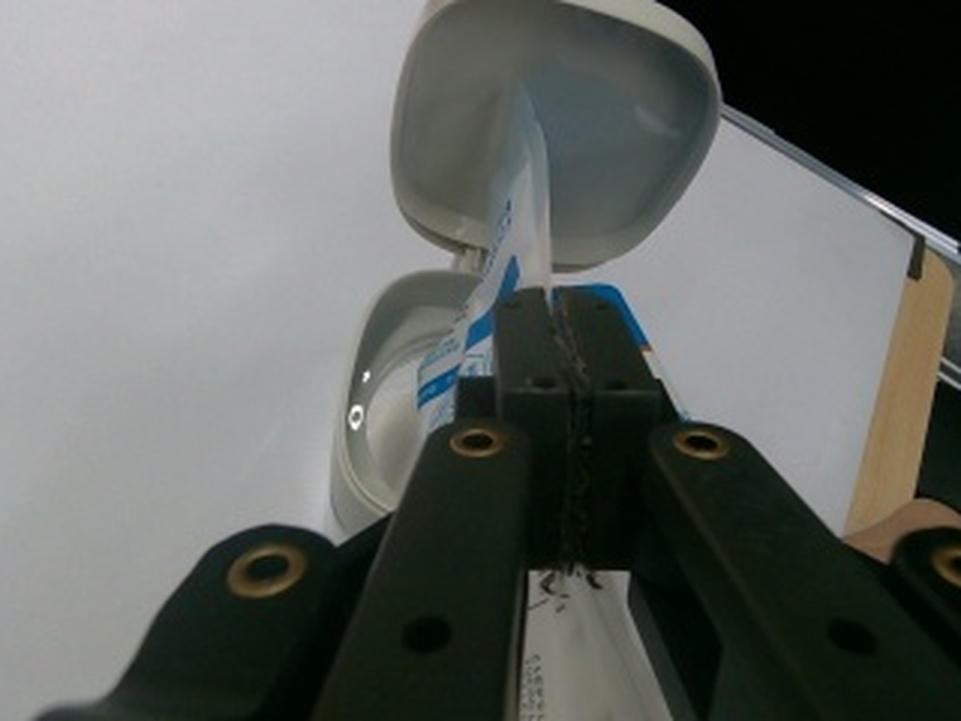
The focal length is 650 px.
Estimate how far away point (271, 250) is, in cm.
29.4
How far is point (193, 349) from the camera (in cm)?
26.3
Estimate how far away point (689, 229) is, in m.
0.372
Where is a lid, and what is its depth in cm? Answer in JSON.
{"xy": [611, 64], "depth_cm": 14.0}
